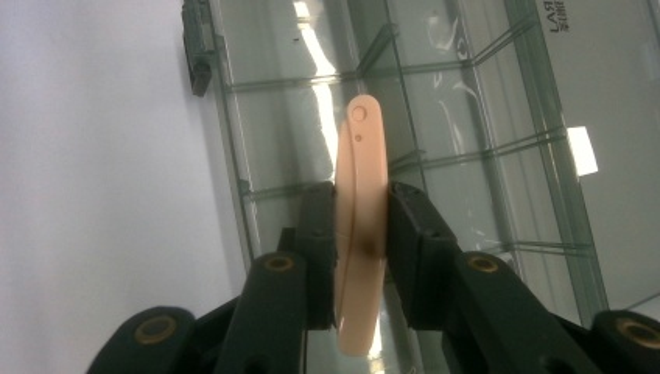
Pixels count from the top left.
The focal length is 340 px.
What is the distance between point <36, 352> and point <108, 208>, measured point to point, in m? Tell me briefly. Straight-line distance, point <36, 352> to point <108, 208>: 0.058 m.
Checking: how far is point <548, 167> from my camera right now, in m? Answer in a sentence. Point <548, 167> is at a depth of 0.147 m.
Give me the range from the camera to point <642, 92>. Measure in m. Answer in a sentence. The image puts point <642, 92> at a depth of 0.190 m.
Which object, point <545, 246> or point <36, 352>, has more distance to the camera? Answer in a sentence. Of point <545, 246> and point <36, 352>, the one sitting further away is point <545, 246>.
